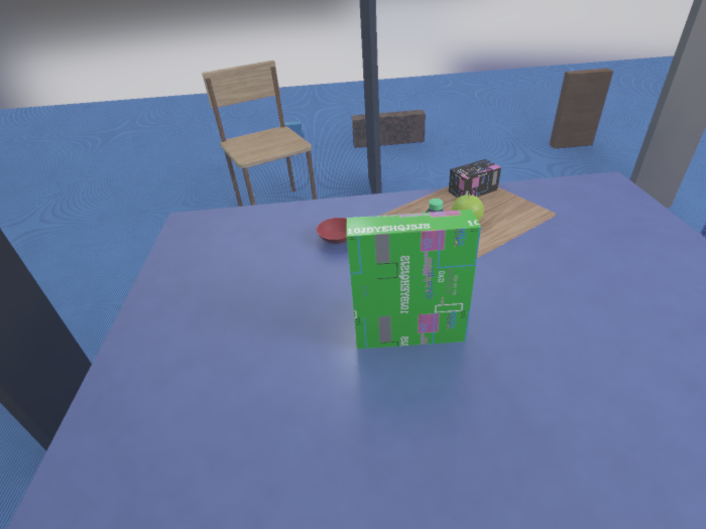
### How far off is the box at pixel column 413, row 276 from the bowl at pixel column 333, row 230?
1) 0.142 metres
2) 0.459 metres
3) 0.255 metres
2)

### How far away does the box at pixel column 413, row 276 sit from the point where this was shot?
1) 1.449 metres
2) 0.703 metres
2)

### How far does the camera sit from the bowl at pixel column 333, row 230?
1) 1.122 metres
2) 2.265 metres
1)

### Is the spot at pixel column 374, row 315 more in the foreground than the spot at pixel column 599, row 233?
1) No
2) Yes
2)

### Which one is closer up, the spot at pixel column 366, row 235 or the spot at pixel column 32, row 306?
1) the spot at pixel column 32, row 306
2) the spot at pixel column 366, row 235
2)

### Distance of the spot at pixel column 194, row 461 from the lens?
1) 1.038 metres
2) 0.658 metres
2)

### Camera distance of the spot at pixel column 697, row 518?
1) 1.009 metres
2) 1.871 metres
3) 3.470 metres
4) 0.544 metres
4)

### How far back from the lens is the spot at pixel column 396, row 307?
1) 0.467 metres
2) 0.184 metres
3) 0.293 metres
4) 0.745 metres
4)

